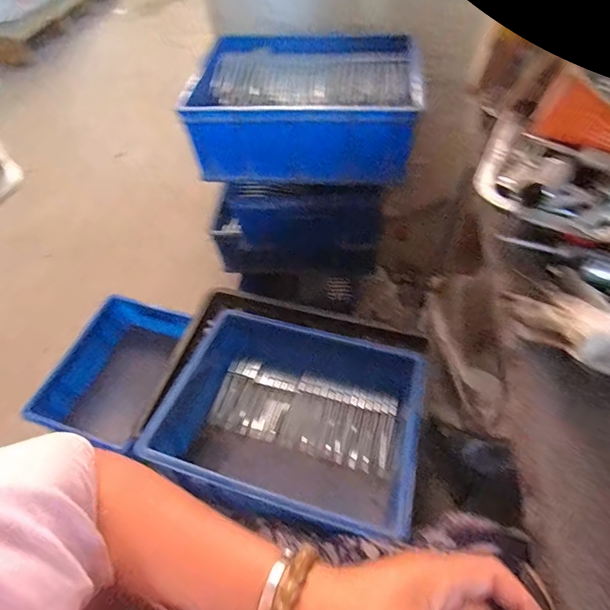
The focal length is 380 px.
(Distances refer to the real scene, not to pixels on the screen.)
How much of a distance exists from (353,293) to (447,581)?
751mm

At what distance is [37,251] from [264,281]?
784 mm

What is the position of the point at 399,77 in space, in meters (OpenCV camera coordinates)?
(0.179, -0.432, 0.727)

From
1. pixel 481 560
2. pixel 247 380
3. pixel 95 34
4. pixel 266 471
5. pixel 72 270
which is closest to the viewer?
pixel 481 560

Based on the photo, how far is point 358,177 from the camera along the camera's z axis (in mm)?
716

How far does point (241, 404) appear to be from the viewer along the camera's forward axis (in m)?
0.65

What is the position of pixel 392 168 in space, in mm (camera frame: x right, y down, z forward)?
(159, -250, 701)

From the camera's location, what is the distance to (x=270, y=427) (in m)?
0.63

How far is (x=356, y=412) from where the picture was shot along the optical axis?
24.17 inches

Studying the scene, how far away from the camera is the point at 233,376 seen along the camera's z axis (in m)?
0.66

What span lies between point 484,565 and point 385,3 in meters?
1.00

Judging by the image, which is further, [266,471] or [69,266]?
[69,266]

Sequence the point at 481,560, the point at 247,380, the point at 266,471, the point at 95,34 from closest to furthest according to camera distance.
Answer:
1. the point at 481,560
2. the point at 266,471
3. the point at 247,380
4. the point at 95,34

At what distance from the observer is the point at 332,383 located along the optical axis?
64.3 cm

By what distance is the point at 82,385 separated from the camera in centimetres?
92.7

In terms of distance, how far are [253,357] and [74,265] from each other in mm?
895

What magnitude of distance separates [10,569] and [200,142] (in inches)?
24.97

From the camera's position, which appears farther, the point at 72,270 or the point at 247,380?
the point at 72,270

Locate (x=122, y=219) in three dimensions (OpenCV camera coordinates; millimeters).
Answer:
(-634, -298, 1335)

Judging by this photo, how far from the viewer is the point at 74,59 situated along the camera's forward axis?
2.10m

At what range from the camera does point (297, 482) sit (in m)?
0.58

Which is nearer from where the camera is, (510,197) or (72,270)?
(510,197)

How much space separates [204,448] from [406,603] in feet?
1.47
